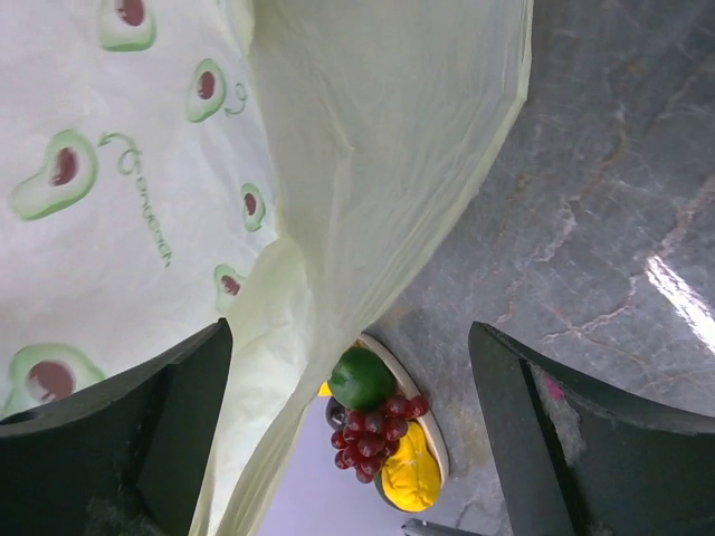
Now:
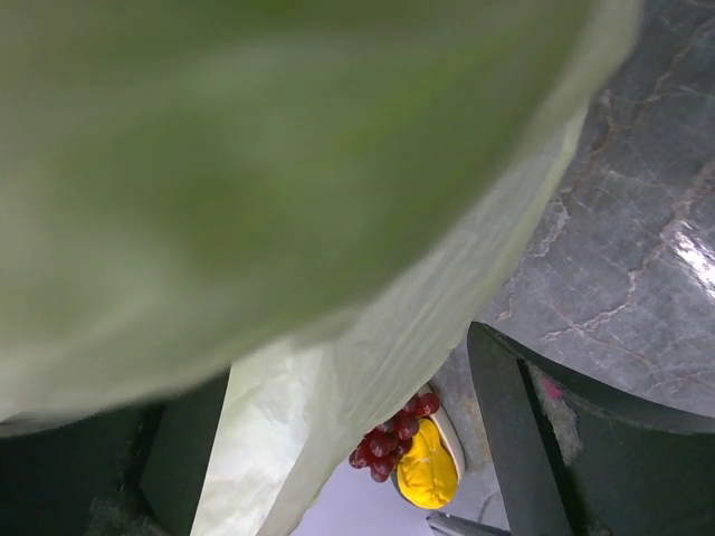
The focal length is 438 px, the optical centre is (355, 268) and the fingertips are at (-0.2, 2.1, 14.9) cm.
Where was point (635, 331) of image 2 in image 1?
[631, 333]
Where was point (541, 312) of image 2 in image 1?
[541, 314]
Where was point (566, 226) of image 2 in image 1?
[573, 232]
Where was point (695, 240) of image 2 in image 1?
[694, 247]
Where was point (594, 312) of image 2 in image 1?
[594, 314]
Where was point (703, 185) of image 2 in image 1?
[705, 197]
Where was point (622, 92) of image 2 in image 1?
[637, 108]
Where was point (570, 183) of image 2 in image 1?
[580, 192]
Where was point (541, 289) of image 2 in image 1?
[542, 292]
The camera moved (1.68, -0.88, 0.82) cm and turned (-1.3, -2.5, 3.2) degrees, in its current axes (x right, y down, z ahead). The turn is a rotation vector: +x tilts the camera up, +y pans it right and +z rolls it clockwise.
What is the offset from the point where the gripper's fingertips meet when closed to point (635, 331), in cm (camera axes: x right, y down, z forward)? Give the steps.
Match in image 1: (631, 333)
Lens distortion: small
Corrected for the turn = (631, 333) rotated by (1.3, 2.5, -3.2) degrees = (661, 308)
Disparity in x = 661 − 635 = 26 px
Pixels from centre = 661 − 355 = 306 px
Depth = (focal length × move right − pixels from centre × move ahead) ÷ disparity = (438 × 1.68 − 306 × 0.82) ÷ 26 = (735.84 − 250.92) ÷ 26 = 484.92 ÷ 26 = 18.7 cm
Right of the camera = (x − centre x) × depth ÷ focal length = (635 − 355) × 18.7 ÷ 438 = 12.0 cm
Down from the camera = (y − centre y) × depth ÷ focal length = (331 − 268) × 18.7 ÷ 438 = 2.7 cm
Offset = (right, down, depth) − fingertips = (12.0, 2.7, 18.7) − (-0.2, 2.1, 14.9) = (12.2, 0.6, 3.8) cm
Between the fingers? no
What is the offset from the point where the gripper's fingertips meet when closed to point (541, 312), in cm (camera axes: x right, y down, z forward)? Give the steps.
Match in image 1: (541, 314)
Lens distortion: small
Corrected for the turn = (541, 314) rotated by (1.3, 2.5, -3.2) degrees = (566, 294)
Disparity in x = 566 − 541 = 25 px
Pixels from centre = 566 − 355 = 211 px
Depth = (focal length × move right − pixels from centre × move ahead) ÷ disparity = (438 × 1.68 − 211 × 0.82) ÷ 25 = (735.84 − 173.02) ÷ 25 = 562.82 ÷ 25 = 22.5 cm
Right of the camera = (x − centre x) × depth ÷ focal length = (541 − 355) × 22.5 ÷ 438 = 9.6 cm
Down from the camera = (y − centre y) × depth ÷ focal length = (312 − 268) × 22.5 ÷ 438 = 2.3 cm
Offset = (right, down, depth) − fingertips = (9.6, 2.3, 22.5) − (-0.2, 2.1, 14.9) = (9.8, 0.2, 7.6) cm
Between the fingers? no
